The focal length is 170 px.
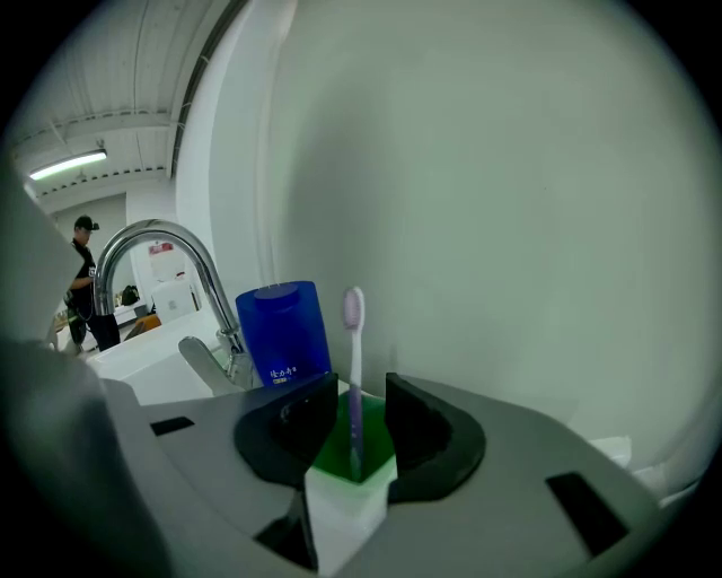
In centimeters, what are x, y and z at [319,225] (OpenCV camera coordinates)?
(-8.6, -12.9, 33.4)

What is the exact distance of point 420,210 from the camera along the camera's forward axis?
0.735 feet

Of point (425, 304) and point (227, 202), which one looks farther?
point (227, 202)

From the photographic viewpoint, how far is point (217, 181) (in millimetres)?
304

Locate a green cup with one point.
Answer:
(334, 449)

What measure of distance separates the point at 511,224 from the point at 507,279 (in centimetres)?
7.1

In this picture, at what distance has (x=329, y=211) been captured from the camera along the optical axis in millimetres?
311

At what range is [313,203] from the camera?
329 millimetres

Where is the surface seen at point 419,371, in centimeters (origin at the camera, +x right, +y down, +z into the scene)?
(11.0, 16.1, 29.7)

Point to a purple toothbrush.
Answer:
(353, 373)

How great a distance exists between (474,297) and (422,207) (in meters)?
0.148

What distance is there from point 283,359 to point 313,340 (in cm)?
2.4

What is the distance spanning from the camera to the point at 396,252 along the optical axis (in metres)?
0.262

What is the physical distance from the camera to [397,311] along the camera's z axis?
290 mm

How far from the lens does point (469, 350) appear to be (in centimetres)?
23.5

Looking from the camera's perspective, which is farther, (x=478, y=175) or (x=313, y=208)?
(x=313, y=208)

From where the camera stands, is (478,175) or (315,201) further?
(315,201)

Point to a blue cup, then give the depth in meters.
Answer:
(283, 333), 0.101 meters

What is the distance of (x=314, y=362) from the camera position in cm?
11.8

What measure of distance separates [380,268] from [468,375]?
0.241m
